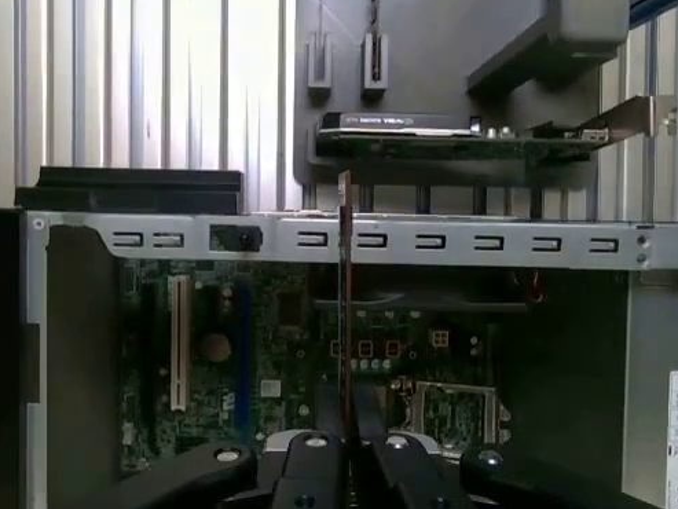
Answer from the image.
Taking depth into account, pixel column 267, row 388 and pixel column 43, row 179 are 20.1 cm apart.
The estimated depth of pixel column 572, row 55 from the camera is 25.4 cm.
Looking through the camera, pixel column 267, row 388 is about 36.5 cm away.
